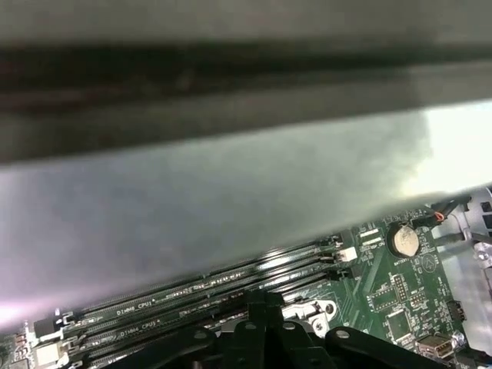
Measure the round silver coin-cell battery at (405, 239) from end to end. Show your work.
True span ≈ 2.0 cm
Endpoints: (405, 225), (405, 256)
Apparent span = 256 - 225 = 31 px
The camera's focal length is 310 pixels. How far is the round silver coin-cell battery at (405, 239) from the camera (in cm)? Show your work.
Depth = focal length · true span / apparent span = 310 · 2.0 / 31 = 20.0 cm
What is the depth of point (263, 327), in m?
0.12
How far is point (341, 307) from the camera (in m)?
0.18
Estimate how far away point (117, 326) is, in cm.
14.4
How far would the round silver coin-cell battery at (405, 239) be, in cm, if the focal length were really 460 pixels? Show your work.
Depth = focal length · true span / apparent span = 460 · 2.0 / 31 = 29.7 cm
